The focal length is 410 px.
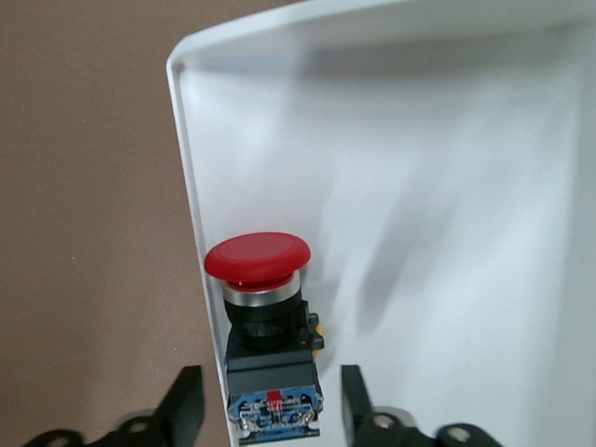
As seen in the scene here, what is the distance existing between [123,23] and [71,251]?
171 millimetres

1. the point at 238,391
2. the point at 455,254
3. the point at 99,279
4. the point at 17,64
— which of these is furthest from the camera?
the point at 99,279

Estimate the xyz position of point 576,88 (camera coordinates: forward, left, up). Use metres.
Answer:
(0.161, -0.109, 0.053)

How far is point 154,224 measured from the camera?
0.317 metres

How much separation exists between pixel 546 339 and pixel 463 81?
0.128m

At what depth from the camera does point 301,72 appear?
0.496 feet

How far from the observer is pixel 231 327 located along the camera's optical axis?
0.558 feet

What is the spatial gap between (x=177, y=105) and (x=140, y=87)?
16.8cm

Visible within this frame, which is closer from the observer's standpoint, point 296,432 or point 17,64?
point 296,432

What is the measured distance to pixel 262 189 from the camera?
16.3cm

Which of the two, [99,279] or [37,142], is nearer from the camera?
[37,142]

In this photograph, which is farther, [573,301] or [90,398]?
[90,398]

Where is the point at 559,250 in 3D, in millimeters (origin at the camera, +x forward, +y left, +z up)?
(180, -116, -12)

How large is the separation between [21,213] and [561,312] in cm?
35.6

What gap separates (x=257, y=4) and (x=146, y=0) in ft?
0.245

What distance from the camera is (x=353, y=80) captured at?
0.155m

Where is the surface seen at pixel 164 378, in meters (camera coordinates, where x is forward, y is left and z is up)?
(0.348, 0.115, -0.133)

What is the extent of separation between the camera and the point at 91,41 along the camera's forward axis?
28.2 centimetres

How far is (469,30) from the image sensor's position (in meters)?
0.144

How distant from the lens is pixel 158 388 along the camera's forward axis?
0.349 m

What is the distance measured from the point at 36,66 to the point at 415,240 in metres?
0.280

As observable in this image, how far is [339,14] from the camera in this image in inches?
4.20

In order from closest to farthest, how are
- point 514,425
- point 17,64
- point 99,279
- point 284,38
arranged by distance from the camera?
1. point 284,38
2. point 514,425
3. point 17,64
4. point 99,279
